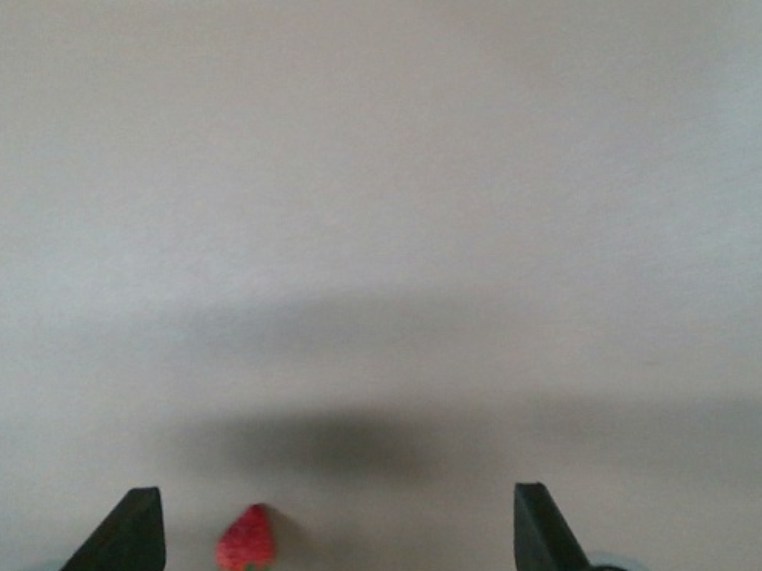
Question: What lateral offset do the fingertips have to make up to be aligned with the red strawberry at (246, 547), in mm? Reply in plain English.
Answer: To line the gripper up with the red strawberry at (246, 547), it needs to move 59 mm left.

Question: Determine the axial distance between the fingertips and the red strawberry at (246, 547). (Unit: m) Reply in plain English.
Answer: Measured along the approach axis, the fingertips are short of the red strawberry at (246, 547) by 0.146 m.

